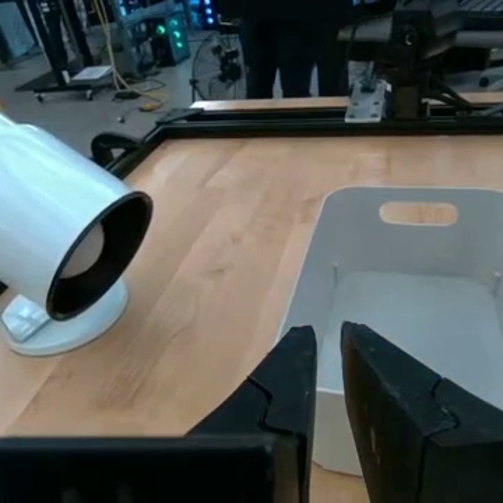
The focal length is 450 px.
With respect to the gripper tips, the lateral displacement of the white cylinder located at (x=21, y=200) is 17.4 cm left.
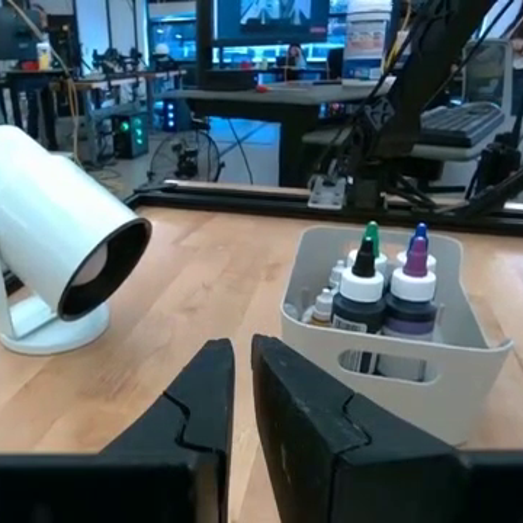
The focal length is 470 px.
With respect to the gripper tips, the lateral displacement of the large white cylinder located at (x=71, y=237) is 10.4 cm left.
